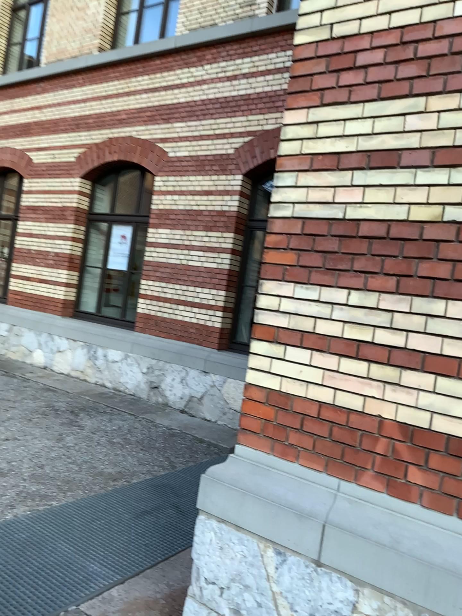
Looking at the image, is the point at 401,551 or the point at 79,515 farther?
the point at 79,515

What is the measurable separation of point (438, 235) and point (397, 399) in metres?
0.64

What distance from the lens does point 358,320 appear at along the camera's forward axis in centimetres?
207

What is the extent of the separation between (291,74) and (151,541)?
115 inches

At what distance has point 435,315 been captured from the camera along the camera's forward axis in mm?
1925

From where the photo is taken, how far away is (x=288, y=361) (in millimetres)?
2230

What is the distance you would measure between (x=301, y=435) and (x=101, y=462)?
10.1 ft

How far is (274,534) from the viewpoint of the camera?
2072 millimetres

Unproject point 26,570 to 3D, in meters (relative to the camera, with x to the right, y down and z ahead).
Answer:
(-1.14, 1.51, 2.88)

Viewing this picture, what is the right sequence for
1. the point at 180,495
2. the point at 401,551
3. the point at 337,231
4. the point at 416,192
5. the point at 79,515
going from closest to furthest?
the point at 401,551
the point at 416,192
the point at 337,231
the point at 79,515
the point at 180,495

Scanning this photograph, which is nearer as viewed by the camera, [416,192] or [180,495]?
[416,192]

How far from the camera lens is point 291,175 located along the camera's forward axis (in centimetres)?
229

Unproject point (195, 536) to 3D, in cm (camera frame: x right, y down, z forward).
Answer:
(-16, 106, 231)

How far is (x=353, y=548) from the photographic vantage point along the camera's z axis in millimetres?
1911

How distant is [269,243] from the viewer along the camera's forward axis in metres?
2.30

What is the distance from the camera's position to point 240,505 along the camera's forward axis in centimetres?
219

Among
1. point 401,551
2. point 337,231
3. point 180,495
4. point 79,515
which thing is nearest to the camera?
point 401,551

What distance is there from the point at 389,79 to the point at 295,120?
1.40 ft

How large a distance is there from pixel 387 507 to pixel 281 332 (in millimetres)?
810

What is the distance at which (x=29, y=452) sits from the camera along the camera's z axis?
15.0ft

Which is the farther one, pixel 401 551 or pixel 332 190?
pixel 332 190

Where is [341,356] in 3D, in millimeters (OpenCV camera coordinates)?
(457, 224, 2098)

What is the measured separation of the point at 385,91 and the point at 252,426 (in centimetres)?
153
